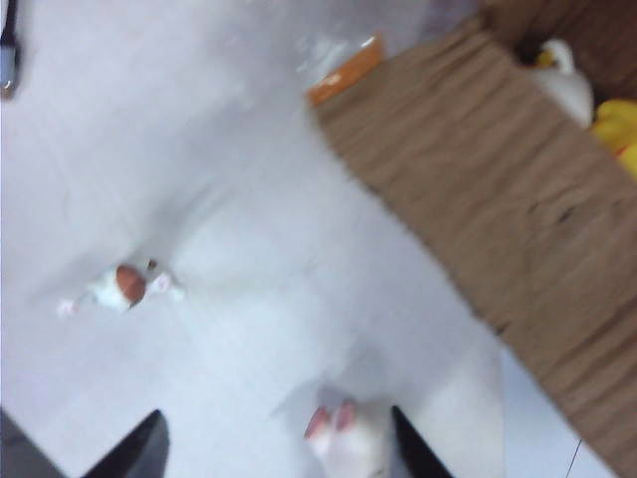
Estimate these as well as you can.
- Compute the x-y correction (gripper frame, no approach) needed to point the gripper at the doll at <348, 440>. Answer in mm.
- 19 millimeters to the right; 110 millimeters down
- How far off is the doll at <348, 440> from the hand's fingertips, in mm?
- 132 millimeters
